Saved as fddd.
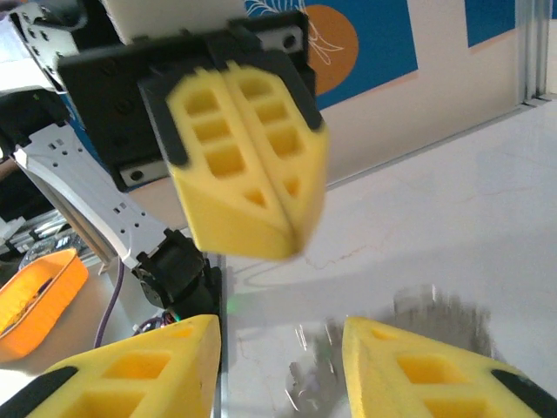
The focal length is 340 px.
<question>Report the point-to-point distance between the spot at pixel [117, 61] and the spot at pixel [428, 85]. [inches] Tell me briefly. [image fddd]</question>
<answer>About 29.3 inches.</answer>
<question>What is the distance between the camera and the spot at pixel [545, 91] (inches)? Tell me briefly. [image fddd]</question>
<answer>About 28.7 inches.</answer>
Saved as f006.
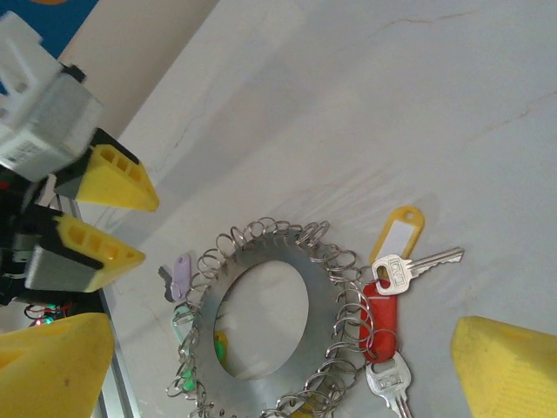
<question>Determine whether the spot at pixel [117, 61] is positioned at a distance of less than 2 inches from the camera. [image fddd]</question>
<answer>No.</answer>
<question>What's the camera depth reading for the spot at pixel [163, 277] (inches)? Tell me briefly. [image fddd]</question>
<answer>Close to 16.9 inches.</answer>
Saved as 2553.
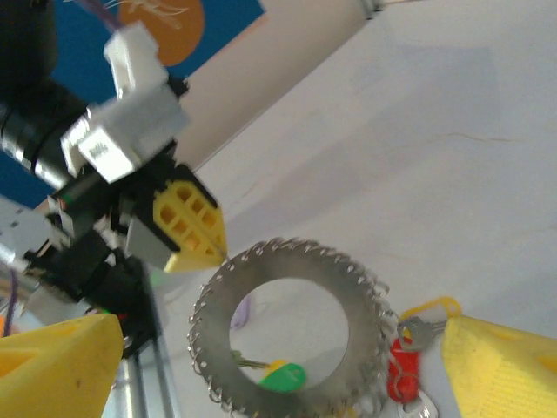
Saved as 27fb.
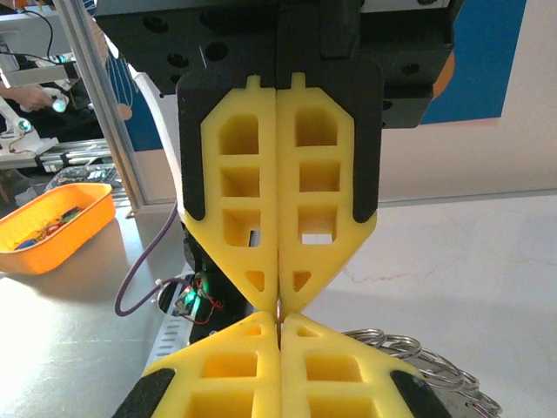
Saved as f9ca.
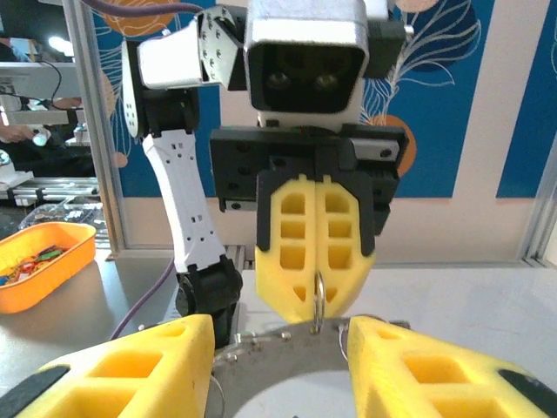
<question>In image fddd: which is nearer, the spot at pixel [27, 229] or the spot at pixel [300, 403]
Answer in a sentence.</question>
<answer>It's the spot at pixel [300, 403].</answer>
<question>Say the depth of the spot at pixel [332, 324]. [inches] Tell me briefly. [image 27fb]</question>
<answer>17.7 inches from the camera.</answer>
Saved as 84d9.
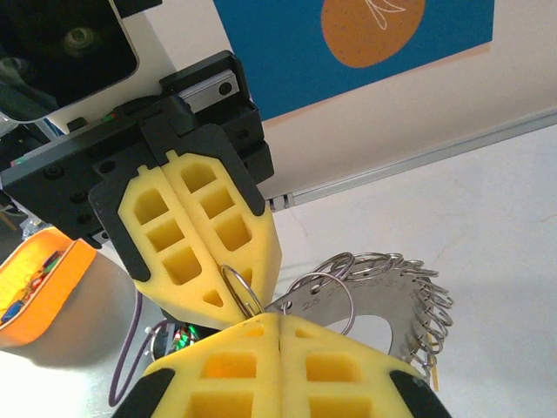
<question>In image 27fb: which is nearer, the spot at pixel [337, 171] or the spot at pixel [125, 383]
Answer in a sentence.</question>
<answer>It's the spot at pixel [337, 171].</answer>
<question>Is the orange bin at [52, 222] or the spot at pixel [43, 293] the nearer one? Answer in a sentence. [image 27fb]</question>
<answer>The spot at pixel [43, 293] is nearer.</answer>
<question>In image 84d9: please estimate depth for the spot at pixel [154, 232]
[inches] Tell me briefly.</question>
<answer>Roughly 4.4 inches from the viewpoint.</answer>
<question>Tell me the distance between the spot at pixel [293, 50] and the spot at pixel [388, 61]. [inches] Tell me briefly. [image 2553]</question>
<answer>Just about 11.4 inches.</answer>
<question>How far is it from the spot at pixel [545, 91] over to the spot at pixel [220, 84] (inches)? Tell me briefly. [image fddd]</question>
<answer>About 34.8 inches, straight-line.</answer>
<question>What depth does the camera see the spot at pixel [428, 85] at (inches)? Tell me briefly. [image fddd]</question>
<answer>Maybe 28.5 inches.</answer>
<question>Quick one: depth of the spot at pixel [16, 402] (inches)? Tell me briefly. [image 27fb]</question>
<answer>Depth: 15.7 inches.</answer>
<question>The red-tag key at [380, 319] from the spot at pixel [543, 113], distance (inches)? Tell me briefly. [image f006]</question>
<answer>Roughly 6.0 inches in a straight line.</answer>
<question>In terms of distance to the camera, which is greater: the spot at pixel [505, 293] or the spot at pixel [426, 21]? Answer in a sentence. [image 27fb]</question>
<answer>The spot at pixel [505, 293] is the more distant one.</answer>
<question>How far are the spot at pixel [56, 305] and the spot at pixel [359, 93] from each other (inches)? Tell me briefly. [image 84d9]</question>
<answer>About 25.8 inches.</answer>
